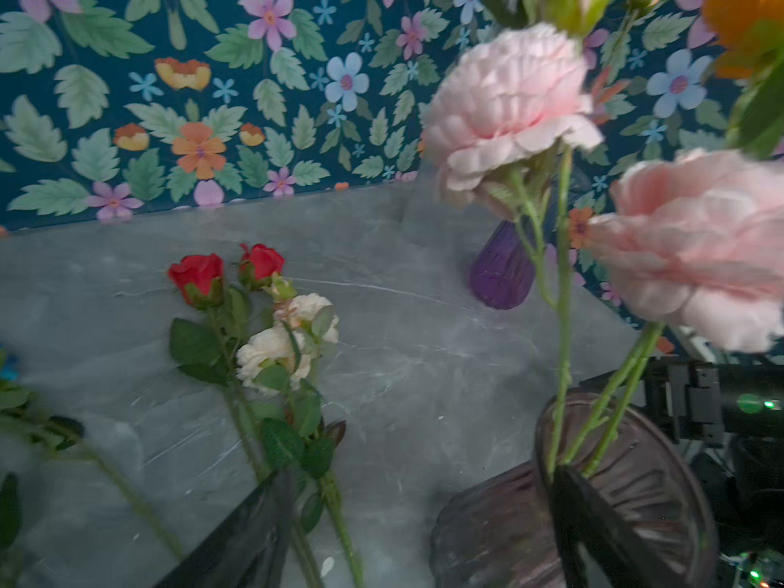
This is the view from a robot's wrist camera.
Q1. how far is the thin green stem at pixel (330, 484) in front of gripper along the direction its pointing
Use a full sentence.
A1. The forward distance from the fingertips along the tool axis to the thin green stem at pixel (330, 484) is 0.148 m.

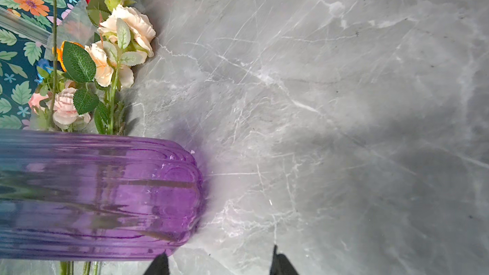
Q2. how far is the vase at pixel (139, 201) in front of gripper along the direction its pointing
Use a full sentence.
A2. The forward distance from the fingertips along the tool axis to the vase at pixel (139, 201) is 0.080 m.

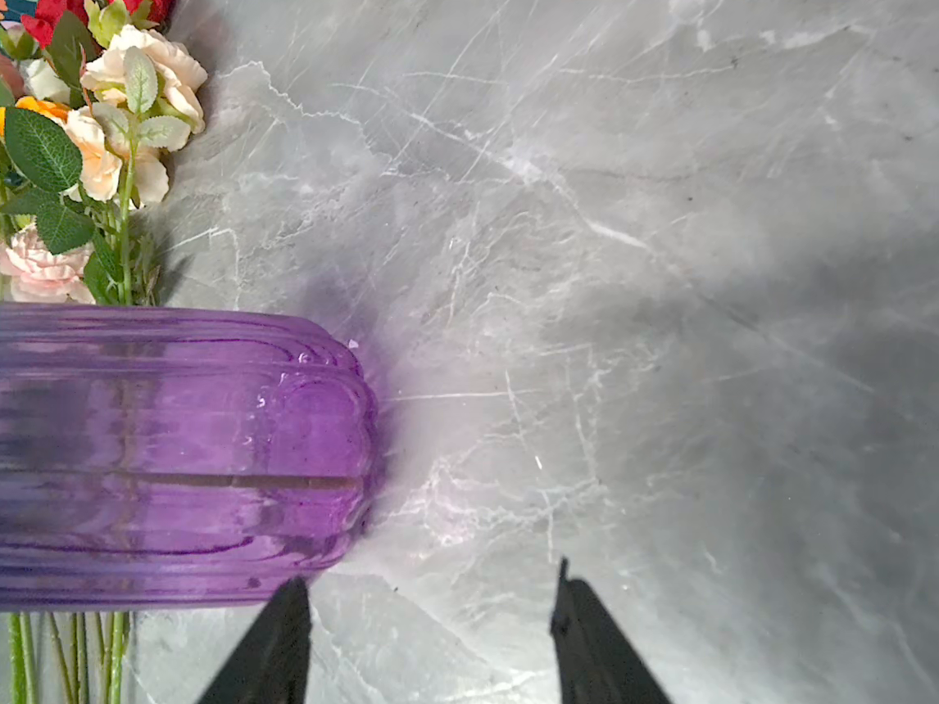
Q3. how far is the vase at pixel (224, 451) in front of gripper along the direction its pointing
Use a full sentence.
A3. The forward distance from the fingertips along the tool axis to the vase at pixel (224, 451) is 0.083 m.

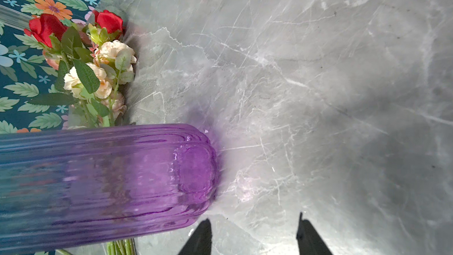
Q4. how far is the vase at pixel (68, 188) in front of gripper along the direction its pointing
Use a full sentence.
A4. The forward distance from the fingertips along the tool axis to the vase at pixel (68, 188) is 0.051 m.

